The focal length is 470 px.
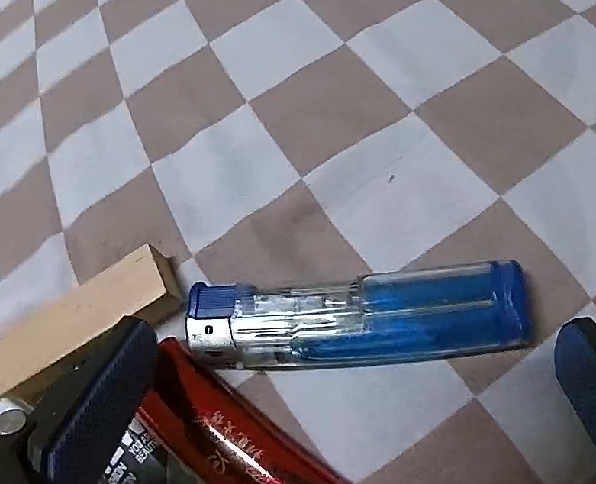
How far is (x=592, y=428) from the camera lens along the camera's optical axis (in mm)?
79

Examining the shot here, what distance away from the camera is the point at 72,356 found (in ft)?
0.40

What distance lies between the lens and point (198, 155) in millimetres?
148

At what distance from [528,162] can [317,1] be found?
0.10 metres

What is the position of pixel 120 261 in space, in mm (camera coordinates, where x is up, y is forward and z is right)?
(-6, 128, -51)

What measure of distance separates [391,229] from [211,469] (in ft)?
0.26

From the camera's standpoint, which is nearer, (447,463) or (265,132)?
(447,463)

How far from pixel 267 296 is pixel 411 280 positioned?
0.117 feet

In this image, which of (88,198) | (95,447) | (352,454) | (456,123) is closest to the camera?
(95,447)

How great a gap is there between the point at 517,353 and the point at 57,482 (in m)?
0.10

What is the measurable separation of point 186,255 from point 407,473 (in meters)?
0.08

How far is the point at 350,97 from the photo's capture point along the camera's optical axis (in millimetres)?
142

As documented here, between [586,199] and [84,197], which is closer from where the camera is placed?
[586,199]

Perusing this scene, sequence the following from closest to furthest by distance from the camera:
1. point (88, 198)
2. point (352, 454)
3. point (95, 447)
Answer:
point (95, 447) < point (352, 454) < point (88, 198)

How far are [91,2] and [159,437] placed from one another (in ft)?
0.67

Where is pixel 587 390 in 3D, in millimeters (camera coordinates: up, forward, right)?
(-34, 83, 60)

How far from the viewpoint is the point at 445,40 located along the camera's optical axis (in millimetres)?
142

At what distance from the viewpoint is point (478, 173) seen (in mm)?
124

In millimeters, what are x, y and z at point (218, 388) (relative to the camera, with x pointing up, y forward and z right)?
(-37, 115, -21)

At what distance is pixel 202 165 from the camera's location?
14.6cm

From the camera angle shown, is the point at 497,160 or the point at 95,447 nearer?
the point at 95,447

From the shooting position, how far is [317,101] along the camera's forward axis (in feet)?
0.47

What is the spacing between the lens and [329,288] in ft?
0.38
